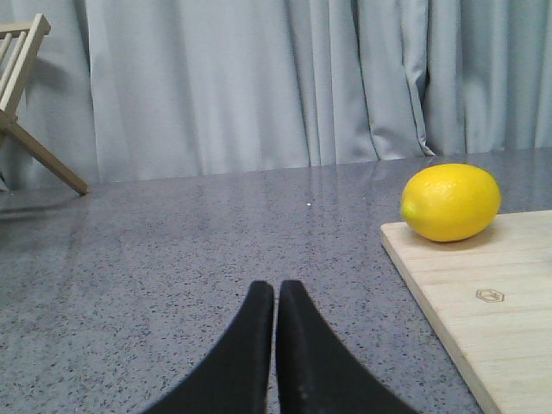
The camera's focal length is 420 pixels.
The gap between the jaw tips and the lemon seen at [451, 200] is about 26 centimeters.
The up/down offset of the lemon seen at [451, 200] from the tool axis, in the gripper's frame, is 5 centimeters down.
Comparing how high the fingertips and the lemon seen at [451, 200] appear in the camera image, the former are lower.
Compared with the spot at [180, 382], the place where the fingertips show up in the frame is higher.
